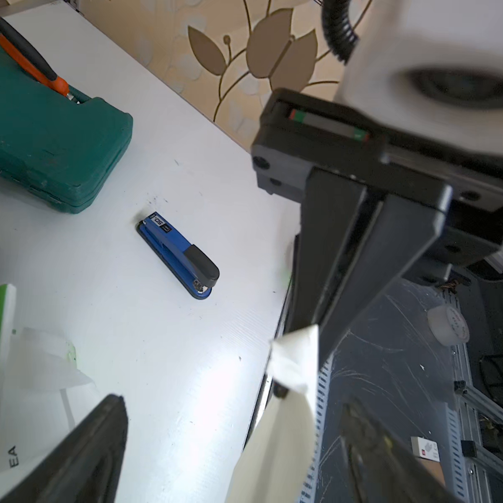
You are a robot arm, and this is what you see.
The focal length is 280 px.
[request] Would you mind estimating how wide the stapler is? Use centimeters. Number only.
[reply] 5.2
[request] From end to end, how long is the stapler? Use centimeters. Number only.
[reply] 14.6
